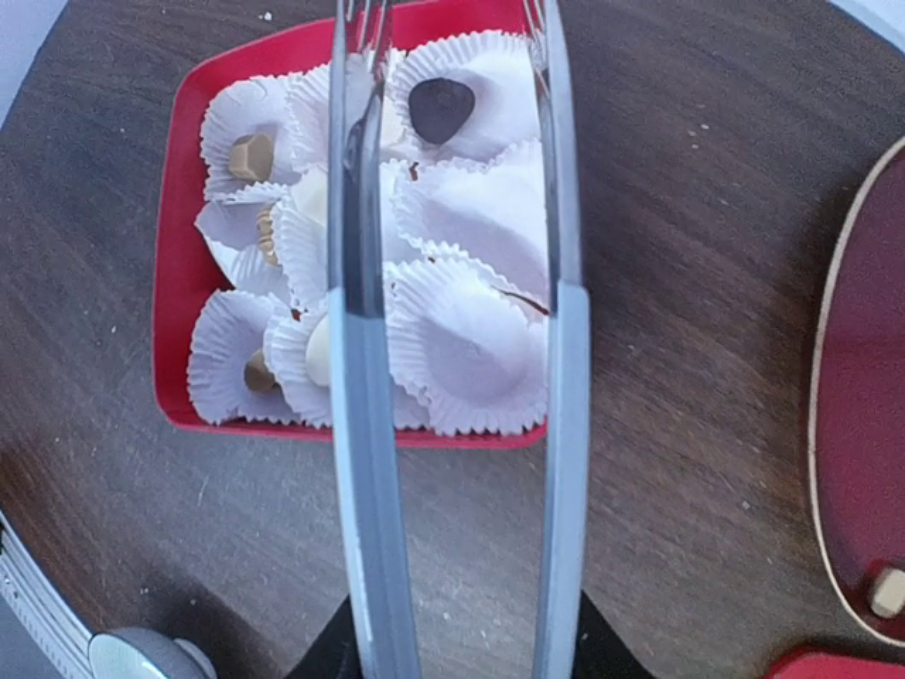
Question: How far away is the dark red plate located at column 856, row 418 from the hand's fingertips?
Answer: 217 mm

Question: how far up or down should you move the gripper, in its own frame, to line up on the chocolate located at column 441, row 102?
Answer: up: 104 mm

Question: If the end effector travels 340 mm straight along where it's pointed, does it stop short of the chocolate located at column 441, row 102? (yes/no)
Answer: no

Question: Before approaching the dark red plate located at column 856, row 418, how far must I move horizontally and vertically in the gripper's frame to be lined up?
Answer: right: 197 mm / down: 23 mm

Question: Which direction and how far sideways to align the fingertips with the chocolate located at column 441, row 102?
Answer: left: 11 mm

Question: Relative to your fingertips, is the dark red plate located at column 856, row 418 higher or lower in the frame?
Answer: higher

